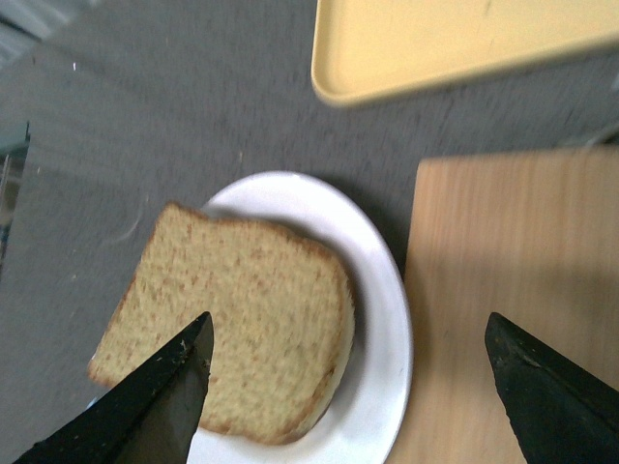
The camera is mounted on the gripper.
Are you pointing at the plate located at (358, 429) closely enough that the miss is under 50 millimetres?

no

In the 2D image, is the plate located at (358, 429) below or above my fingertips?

The plate located at (358, 429) appears below the fingertips in the 2D image.

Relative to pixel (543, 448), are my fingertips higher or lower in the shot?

In the shot, the fingertips appear higher than pixel (543, 448).

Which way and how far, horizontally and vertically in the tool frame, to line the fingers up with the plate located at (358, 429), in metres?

It's 0.01 metres to the right and 0.10 metres down in the gripper's frame.

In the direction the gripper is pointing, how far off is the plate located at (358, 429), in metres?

Estimated 0.04 metres.

